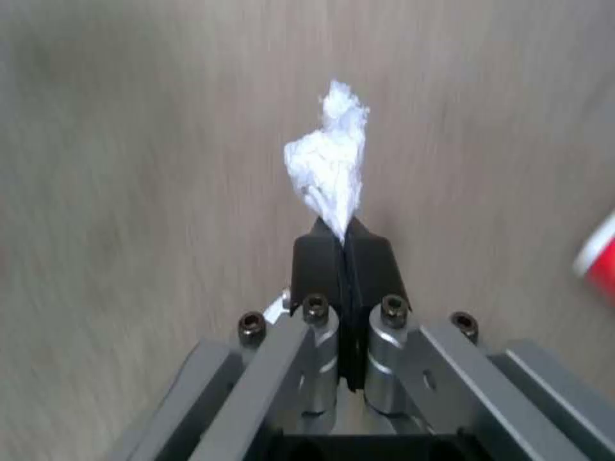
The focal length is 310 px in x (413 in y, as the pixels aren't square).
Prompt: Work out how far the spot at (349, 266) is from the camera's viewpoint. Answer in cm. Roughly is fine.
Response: 11 cm

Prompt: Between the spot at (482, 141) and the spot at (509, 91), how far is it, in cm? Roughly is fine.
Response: 4 cm

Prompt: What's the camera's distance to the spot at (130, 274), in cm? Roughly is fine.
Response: 21 cm

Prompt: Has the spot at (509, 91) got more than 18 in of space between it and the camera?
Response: No

